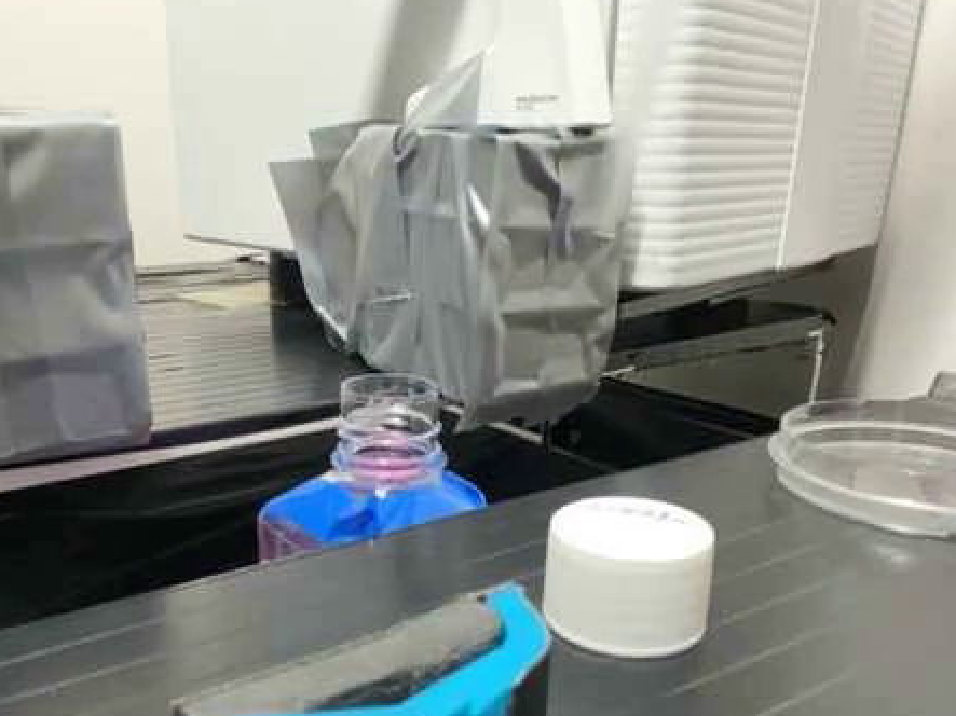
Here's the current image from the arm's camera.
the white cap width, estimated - 1.5 inches.
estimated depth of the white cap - 8.3 inches.
